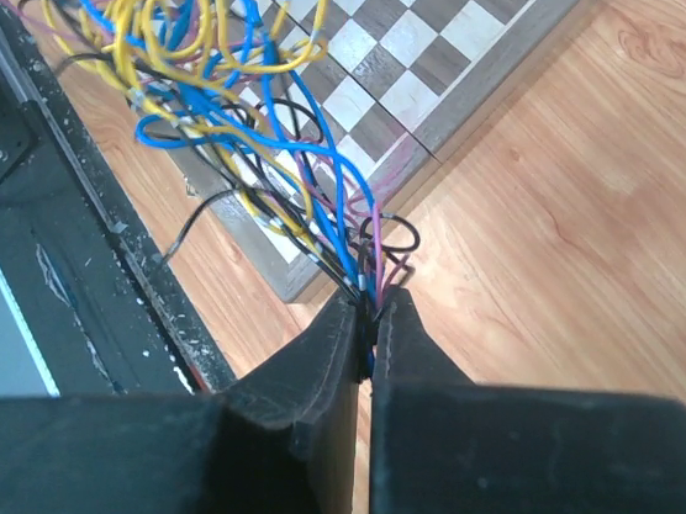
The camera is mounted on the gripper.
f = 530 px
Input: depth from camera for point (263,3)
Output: The camera is 0.399 meters from point (263,3).
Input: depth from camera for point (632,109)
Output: The camera is 0.304 meters from point (632,109).
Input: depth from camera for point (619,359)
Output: The camera is 0.298 meters from point (619,359).
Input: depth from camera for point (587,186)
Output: The camera is 0.312 meters from point (587,186).
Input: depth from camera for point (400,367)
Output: The camera is 0.088 meters from point (400,367).
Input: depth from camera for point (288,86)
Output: The camera is 0.389 meters from point (288,86).
